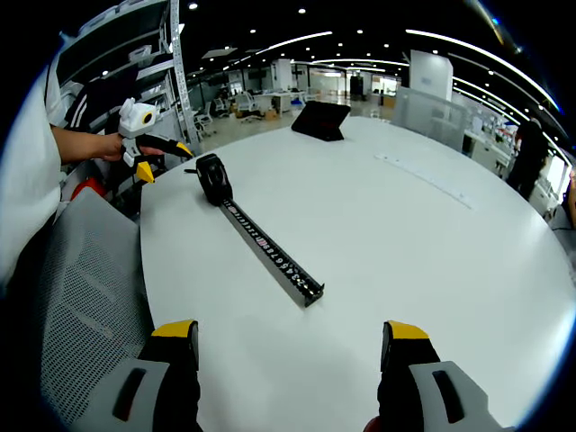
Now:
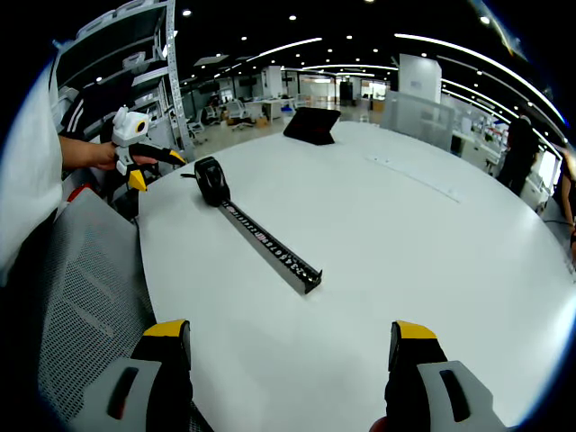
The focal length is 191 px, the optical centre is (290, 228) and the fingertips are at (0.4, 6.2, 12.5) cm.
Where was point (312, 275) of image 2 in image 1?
[314, 288]
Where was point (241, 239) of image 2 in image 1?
[242, 243]
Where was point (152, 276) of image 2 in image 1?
[151, 278]
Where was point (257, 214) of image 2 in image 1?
[259, 216]
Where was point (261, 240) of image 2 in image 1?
[262, 246]
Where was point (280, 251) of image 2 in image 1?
[281, 259]
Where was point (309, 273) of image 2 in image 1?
[310, 285]
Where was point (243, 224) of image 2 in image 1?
[244, 227]
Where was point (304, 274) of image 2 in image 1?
[305, 286]
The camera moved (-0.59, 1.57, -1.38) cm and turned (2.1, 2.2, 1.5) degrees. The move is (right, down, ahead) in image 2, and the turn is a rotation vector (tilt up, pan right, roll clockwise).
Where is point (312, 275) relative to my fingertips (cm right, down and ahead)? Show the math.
Same point in image 1: (314, 288)
Lens distortion: small
Without the rotation = (314, 288) rotated by (-2.1, -2.2, -1.5) degrees = (308, 295)
Shift in y = 295 - 275 = 20 px
Pixels from centre = 295 - 228 = 67 px
Depth = (focal length * move down - pixels from centre * move ahead) / shift = (191 * 1.57 - 67 * (-1.38)) / 20 = (299.87 - (-92.46)) / 20 = 392.33 / 20 = 19.6 cm
Right of the camera ≈ 2.4 cm
Down from the camera ≈ 5.0 cm
From the fingertips = (right, down, depth) - fingertips = (2.4, 5.0, 19.6) - (0.4, 6.2, 12.5) = (2.0, -1.2, 7.1) cm
Would the fingertips close on that exact spot? no
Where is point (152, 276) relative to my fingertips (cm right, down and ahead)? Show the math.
Same point in image 1: (151, 278)
Lens distortion: too large to triangulate
Depth ≈ 22.0 cm
Right of the camera ≈ -20.2 cm
Down from the camera ≈ 7.0 cm
From the fingertips = (right, down, depth) - fingertips = (-20.2, 7.0, 22.0) - (0.4, 6.2, 12.5) = (-20.6, 0.8, 9.5) cm
Would the fingertips close on that exact spot? no
